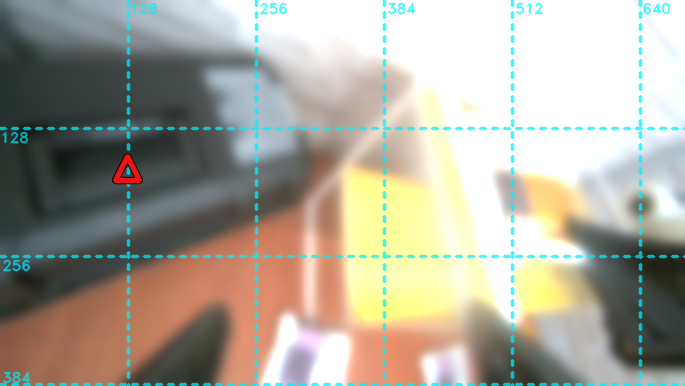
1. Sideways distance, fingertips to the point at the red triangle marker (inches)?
I'd say 8.5 inches to the left.
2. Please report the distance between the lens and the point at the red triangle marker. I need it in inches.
9.8 inches, roughly.
